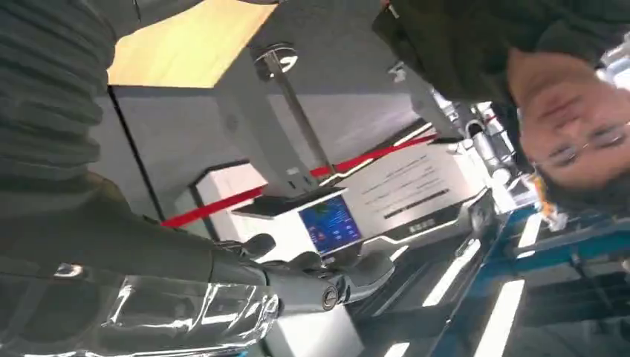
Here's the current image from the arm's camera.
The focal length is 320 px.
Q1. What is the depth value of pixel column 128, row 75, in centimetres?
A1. 56 centimetres

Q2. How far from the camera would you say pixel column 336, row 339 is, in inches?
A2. 149 inches

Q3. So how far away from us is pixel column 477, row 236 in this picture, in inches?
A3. 180 inches

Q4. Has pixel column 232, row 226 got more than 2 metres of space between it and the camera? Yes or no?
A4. yes

